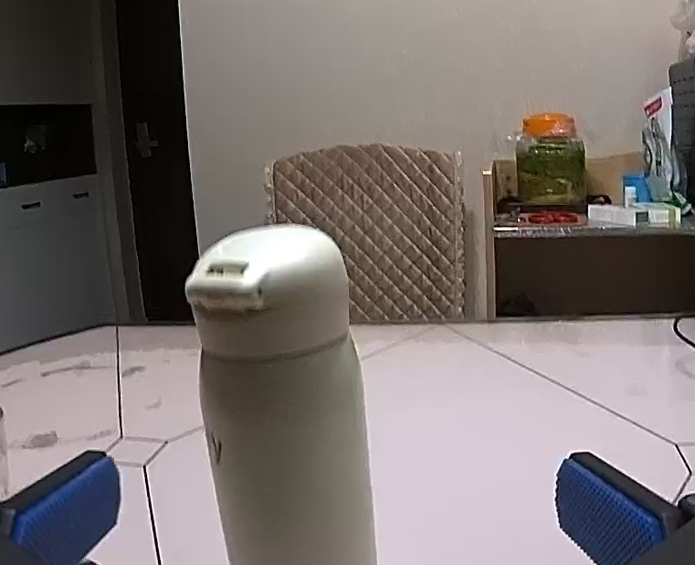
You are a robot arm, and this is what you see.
Find any table. Give the pixel, then the depth in metres.
column 534, row 413, 0.5 meters
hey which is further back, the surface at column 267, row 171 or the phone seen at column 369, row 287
No phone in view, so I can't say.
distance camera the surface at column 92, row 311
Report lengths in metres.
Approximately 3.1 meters.
Point to a bottle.
column 289, row 440
what depth is the surface at column 612, row 106 at
Report lengths in metres.
Approximately 1.4 meters.
